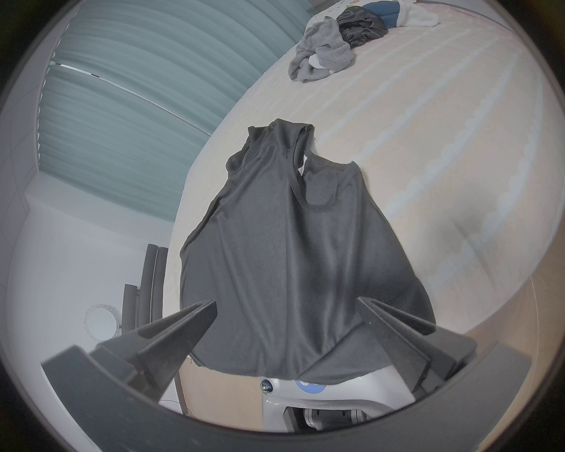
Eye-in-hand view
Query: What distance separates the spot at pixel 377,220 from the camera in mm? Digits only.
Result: 134
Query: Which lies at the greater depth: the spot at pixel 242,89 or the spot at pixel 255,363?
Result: spot at pixel 242,89
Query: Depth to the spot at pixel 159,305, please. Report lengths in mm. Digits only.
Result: 1464
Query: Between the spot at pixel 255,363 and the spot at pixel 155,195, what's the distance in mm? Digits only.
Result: 2457
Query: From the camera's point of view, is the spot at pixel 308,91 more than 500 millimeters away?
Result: No
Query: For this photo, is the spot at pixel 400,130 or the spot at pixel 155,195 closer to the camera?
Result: spot at pixel 400,130
